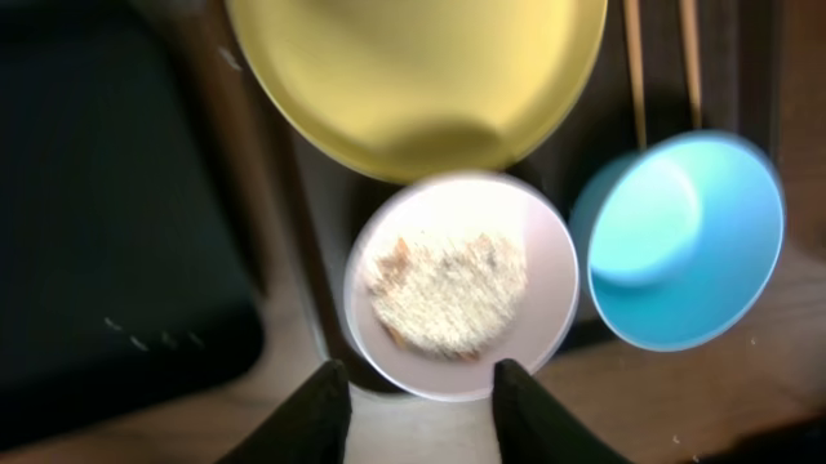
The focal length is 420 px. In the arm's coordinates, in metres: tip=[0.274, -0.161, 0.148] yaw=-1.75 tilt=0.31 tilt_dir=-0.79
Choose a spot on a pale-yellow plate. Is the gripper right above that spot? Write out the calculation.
Pale-yellow plate: pixel (426, 88)
Going straight down, the gripper lands at: (371, 252)
Gap right in the image ~ 0.032 m
Gap up in the image ~ 0.083 m
Image right, in the arm's axes = (cos(yaw), sin(yaw)) = (cos(-1.75), sin(-1.75)) = (-0.178, -0.984)
Image up, in the arm's axes = (-sin(yaw), cos(yaw)) = (0.984, -0.178)
Move = gap right * image right + gap up * image up = 0.032 * (-0.178, -0.984) + 0.083 * (0.984, -0.178) = (0.076, -0.046) m
New position = tip + move = (0.274, -0.161) + (0.076, -0.046) = (0.350, -0.207) m
Distance to move = sqrt(0.076**2 + (-0.046)**2) = 0.089 m
Lined up (within 0.02 m)? 0.089 >= 0.02, so no
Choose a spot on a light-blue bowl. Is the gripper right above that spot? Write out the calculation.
Light-blue bowl: pixel (678, 217)
Going straight down, the gripper lands at: (371, 252)
Gap right in the image ~ 0.193 m
Gap up in the image ~ 0.012 m
Image right, in the arm's axes = (cos(yaw), sin(yaw)) = (cos(-1.75), sin(-1.75)) = (-0.178, -0.984)
Image up, in the arm's axes = (-sin(yaw), cos(yaw)) = (0.984, -0.178)
Move = gap right * image right + gap up * image up = 0.193 * (-0.178, -0.984) + 0.012 * (0.984, -0.178) = (-0.023, -0.192) m
New position = tip + move = (0.274, -0.161) + (-0.023, -0.192) = (0.251, -0.353) m
Distance to move = sqrt((-0.023)**2 + (-0.192)**2) = 0.193 m
Lined up (within 0.02 m)? 0.193 >= 0.02, so no
